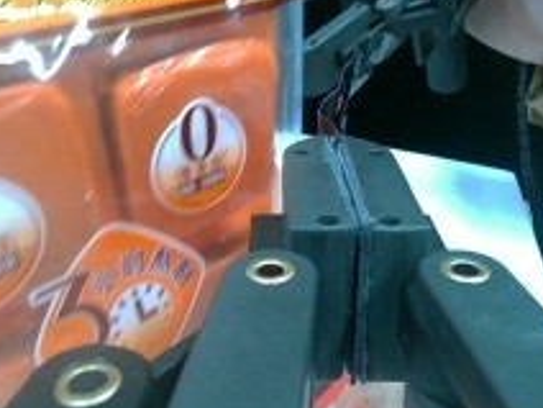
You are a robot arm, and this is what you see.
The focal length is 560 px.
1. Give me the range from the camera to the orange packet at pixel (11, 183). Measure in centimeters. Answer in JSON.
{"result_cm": 14.1}
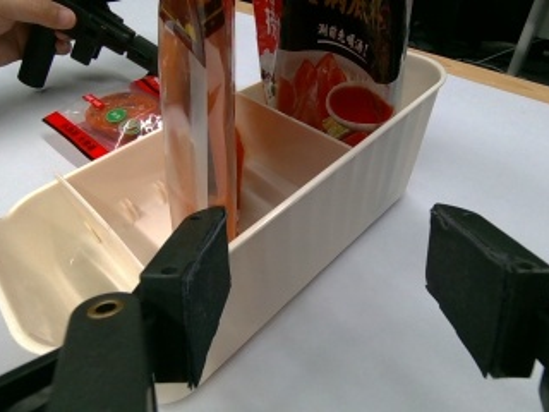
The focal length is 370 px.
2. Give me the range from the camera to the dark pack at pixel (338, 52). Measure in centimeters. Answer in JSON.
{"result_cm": 20.3}
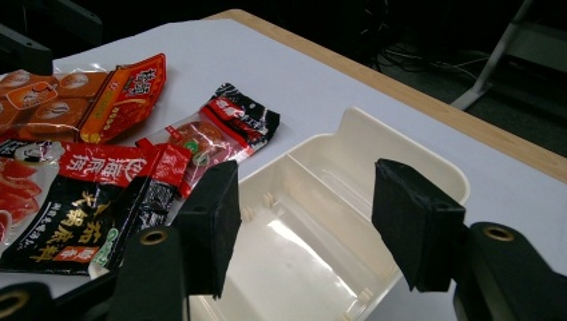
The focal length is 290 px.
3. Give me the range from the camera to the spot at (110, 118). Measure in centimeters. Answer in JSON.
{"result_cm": 37.6}
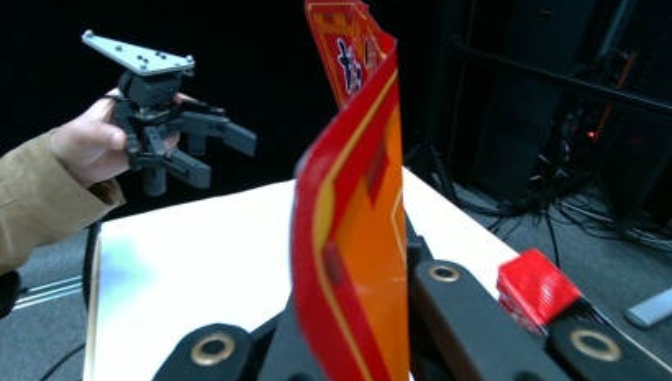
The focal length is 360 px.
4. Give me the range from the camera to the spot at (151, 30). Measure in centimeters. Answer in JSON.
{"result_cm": 99.9}
